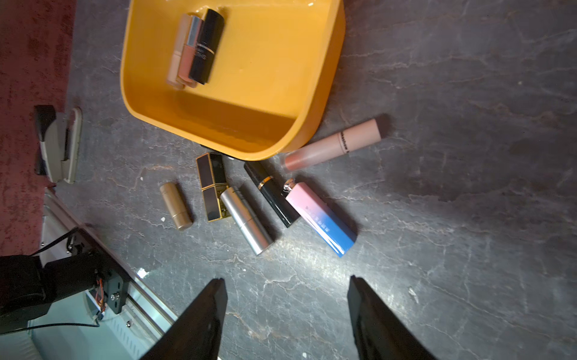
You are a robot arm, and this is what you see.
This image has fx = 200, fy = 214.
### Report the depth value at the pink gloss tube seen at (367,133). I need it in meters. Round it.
Depth: 0.16 meters.

